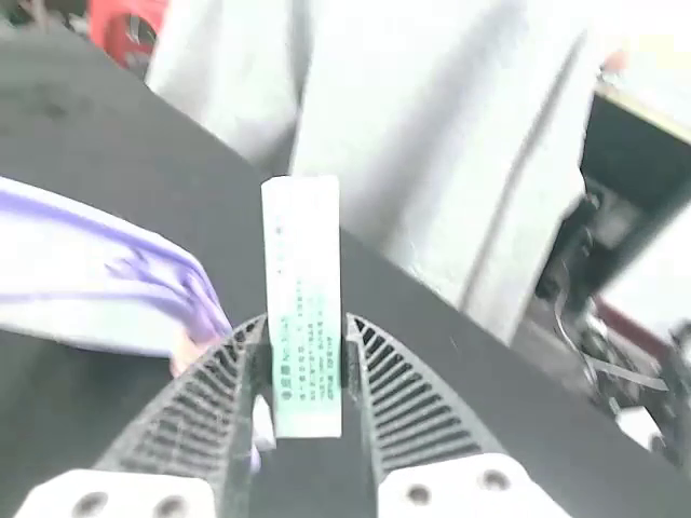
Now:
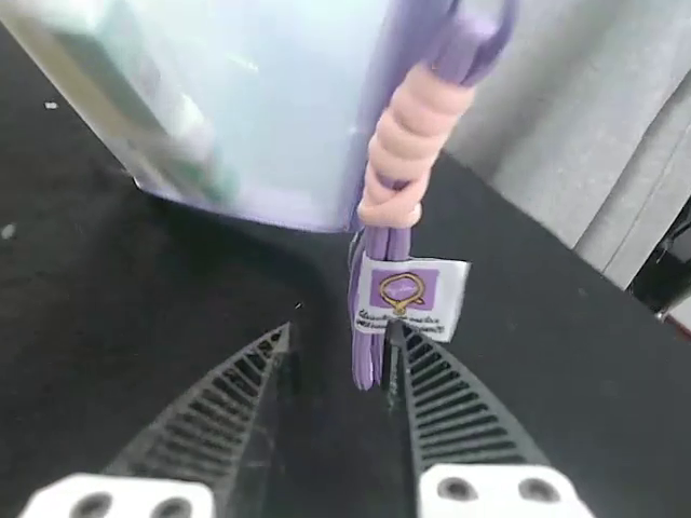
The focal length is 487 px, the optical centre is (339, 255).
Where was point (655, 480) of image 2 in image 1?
hidden
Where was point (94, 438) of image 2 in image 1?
out of view
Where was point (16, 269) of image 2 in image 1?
out of view
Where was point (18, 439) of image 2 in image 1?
out of view
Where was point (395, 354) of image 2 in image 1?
on the gripper
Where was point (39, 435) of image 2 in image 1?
out of view
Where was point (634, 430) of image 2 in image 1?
hidden
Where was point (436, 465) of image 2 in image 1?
on the gripper
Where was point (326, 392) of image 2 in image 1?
hidden
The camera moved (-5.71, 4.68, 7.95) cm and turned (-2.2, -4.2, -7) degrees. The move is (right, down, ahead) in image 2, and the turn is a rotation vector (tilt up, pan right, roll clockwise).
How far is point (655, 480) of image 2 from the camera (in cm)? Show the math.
Same point in image 1: hidden, so can't triangulate
Estimated depth ≈ 26.6 cm
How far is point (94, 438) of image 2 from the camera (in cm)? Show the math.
Same point in image 1: out of view, so can't triangulate
Estimated depth ≈ 19.2 cm
